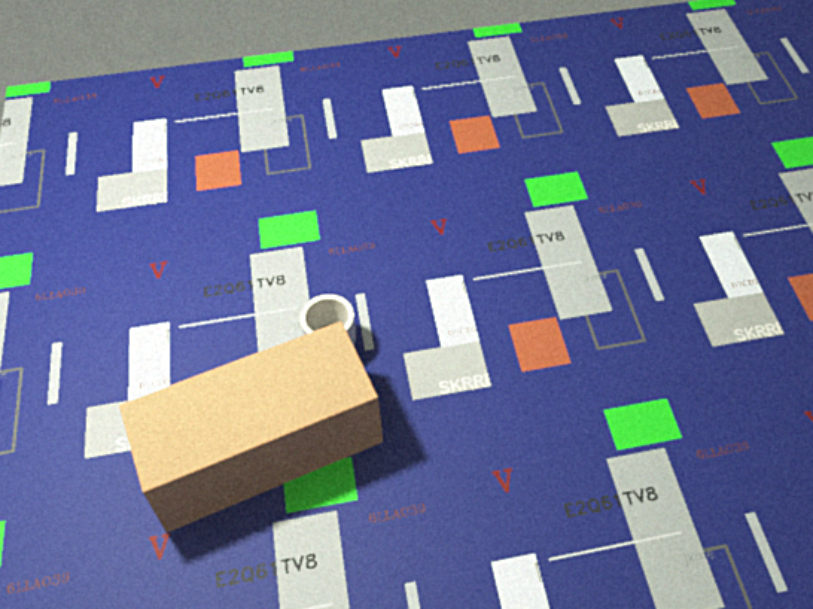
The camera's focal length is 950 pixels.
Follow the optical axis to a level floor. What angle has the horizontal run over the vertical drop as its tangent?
roughly 35°
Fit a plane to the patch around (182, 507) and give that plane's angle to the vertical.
roughly 0°
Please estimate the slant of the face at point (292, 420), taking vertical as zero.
roughly 89°
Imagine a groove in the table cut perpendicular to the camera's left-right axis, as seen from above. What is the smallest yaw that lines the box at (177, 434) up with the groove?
roughly 69°
